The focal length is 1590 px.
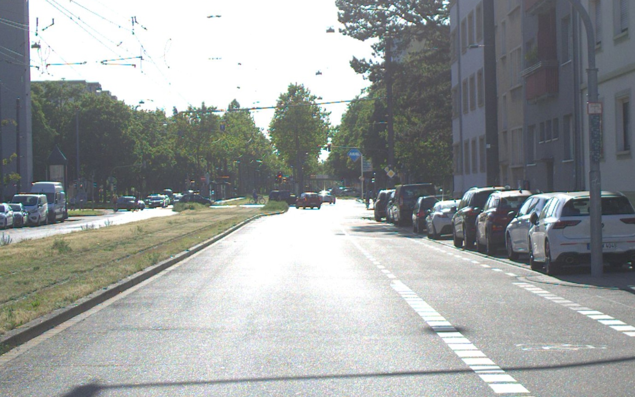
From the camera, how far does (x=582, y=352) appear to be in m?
15.0

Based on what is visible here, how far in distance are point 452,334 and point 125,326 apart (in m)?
3.81

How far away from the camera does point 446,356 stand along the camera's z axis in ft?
48.2

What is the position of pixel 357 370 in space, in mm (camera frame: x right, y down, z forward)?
(336, 1455, 13505)

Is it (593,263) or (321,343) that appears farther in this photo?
(593,263)

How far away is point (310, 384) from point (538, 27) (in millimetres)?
49560

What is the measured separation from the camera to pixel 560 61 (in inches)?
2072

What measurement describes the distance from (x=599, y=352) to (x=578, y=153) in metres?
37.6

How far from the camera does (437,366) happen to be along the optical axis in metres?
13.8

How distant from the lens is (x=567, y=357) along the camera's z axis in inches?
573

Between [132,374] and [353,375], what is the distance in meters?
1.89

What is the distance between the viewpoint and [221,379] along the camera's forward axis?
508 inches

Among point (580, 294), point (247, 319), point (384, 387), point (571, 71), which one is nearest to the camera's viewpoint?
point (384, 387)

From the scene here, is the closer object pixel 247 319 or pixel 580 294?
pixel 247 319

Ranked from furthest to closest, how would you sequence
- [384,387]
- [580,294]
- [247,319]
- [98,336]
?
[580,294] > [247,319] > [98,336] > [384,387]

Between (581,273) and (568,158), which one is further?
(568,158)

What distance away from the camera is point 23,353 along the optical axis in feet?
49.9

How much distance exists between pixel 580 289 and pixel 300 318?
6.52 metres

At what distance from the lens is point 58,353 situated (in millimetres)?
15476

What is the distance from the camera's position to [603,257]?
27624 mm

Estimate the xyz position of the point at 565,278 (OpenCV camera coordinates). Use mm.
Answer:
(4146, 1329, 26583)

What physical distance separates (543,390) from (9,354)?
5029 mm

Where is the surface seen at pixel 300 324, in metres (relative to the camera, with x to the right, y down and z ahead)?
(-0.20, 1.45, 18.37)
